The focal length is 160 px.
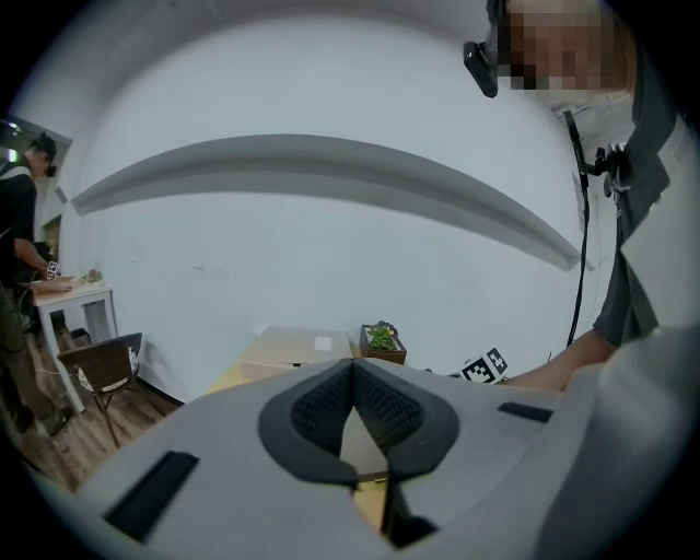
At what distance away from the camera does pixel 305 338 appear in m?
0.560

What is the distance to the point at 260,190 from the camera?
56.5cm

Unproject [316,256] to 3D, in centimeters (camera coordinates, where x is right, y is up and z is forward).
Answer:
(-13.0, 9.2, 61.6)

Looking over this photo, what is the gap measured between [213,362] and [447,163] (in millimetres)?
1312

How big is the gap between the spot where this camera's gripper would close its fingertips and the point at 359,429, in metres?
0.261

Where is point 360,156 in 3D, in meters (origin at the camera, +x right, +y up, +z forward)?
(0.034, 0.443, 0.508)

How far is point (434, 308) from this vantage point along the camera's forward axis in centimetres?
67.8

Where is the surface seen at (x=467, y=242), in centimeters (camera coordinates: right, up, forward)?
(53.5, 17.7, 65.5)

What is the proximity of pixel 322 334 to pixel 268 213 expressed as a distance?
20.20 inches

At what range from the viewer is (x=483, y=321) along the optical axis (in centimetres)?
71.1

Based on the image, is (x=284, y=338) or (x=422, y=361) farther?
(x=422, y=361)

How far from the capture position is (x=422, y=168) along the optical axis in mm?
509

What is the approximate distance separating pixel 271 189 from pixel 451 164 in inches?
26.53

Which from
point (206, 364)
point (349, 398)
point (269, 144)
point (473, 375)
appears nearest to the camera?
point (349, 398)

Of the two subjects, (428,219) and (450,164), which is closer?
(450,164)

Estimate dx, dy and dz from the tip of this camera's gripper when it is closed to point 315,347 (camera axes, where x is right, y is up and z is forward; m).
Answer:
(-0.122, -0.163, 0.397)

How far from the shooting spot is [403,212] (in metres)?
0.618

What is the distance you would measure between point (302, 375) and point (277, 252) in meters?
0.602

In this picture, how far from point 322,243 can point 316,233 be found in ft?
0.142

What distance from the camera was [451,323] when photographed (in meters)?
0.694

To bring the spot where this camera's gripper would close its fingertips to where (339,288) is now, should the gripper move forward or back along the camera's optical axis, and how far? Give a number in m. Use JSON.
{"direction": "forward", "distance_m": 0.527}

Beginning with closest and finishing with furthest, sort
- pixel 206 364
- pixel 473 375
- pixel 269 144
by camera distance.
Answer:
1. pixel 473 375
2. pixel 269 144
3. pixel 206 364

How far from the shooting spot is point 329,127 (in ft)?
1.348

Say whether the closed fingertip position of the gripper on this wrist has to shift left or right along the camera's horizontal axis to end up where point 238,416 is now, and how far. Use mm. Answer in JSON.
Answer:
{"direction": "left", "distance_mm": 51}

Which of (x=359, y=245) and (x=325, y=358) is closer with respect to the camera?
(x=325, y=358)

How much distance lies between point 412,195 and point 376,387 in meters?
0.712

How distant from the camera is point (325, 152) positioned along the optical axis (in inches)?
19.72
